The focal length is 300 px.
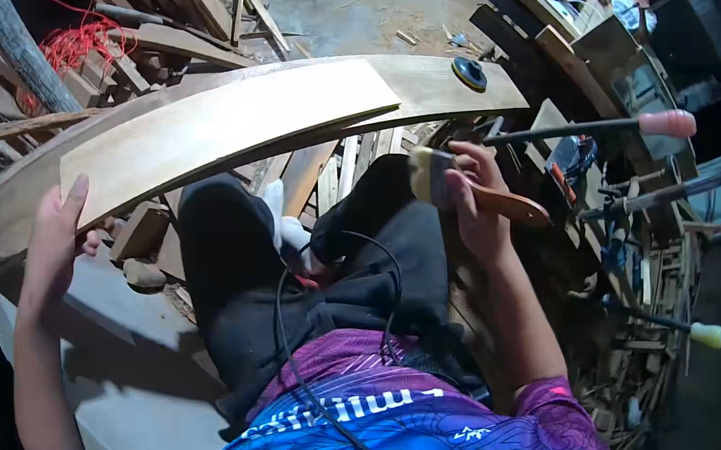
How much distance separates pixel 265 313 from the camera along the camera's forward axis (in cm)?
40.0

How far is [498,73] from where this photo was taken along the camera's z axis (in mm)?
615

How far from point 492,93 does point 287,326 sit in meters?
0.622

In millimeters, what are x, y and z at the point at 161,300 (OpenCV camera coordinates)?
(-652, 244, 784)

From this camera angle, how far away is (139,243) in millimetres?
727

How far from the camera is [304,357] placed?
1.277ft

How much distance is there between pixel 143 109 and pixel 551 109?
0.757m

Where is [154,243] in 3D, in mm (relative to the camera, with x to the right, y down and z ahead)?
(-711, 61, 833)

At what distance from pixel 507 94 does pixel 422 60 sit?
0.241 meters

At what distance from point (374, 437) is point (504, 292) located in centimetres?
23.4

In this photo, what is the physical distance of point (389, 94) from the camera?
1.344 ft

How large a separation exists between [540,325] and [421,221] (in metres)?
0.288

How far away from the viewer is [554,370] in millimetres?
312

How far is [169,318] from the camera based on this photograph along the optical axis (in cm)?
73.4

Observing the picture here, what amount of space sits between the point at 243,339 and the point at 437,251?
0.375 metres

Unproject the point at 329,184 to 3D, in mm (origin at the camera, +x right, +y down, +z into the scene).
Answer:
(-112, -143, 1043)

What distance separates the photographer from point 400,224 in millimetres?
515

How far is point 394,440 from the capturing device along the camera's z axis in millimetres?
196
